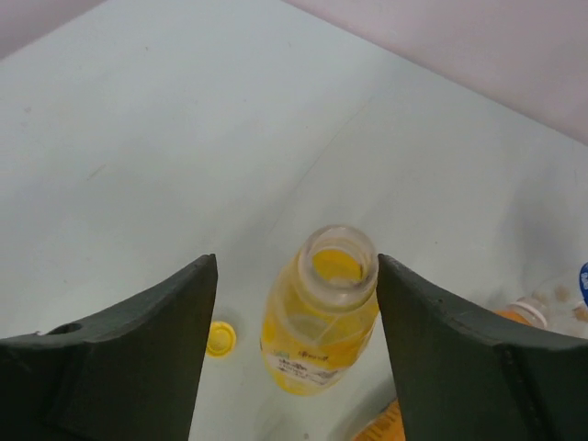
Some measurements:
How far do you reckon the yellow bottle near [321, 322] is from pixel [56, 62]?
A. 3.38 m
B. 0.99 m
C. 0.54 m
D. 1.83 m
C. 0.54 m

The yellow cap near [219, 338] vs the yellow bottle near [321, 322], which is nearer the lens?
A. the yellow cap
B. the yellow bottle
B. the yellow bottle

Range to pixel [56, 62]?
A. 0.30 m
B. 0.47 m
B. 0.47 m

Depth reading at pixel [96, 210]?
A. 0.81 m
B. 0.37 m
C. 0.17 m
D. 0.08 m
B. 0.37 m

Which is farther away in this picture, pixel [61, 36] or pixel [215, 124]?
A. pixel [215, 124]
B. pixel [61, 36]
B. pixel [61, 36]

